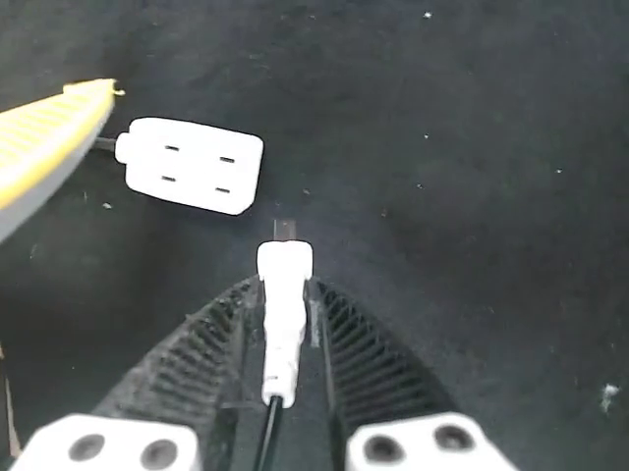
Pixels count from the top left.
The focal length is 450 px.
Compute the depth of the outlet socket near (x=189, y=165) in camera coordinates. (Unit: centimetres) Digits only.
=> 16.9
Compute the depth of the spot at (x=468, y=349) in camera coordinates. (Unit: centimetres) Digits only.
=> 20.8
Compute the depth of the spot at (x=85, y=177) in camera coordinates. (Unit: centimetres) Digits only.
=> 19.3
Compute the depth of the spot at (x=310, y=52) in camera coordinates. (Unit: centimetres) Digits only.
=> 17.7
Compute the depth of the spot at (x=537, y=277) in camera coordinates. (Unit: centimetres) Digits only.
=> 19.8
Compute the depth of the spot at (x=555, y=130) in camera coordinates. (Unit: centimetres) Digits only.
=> 18.3
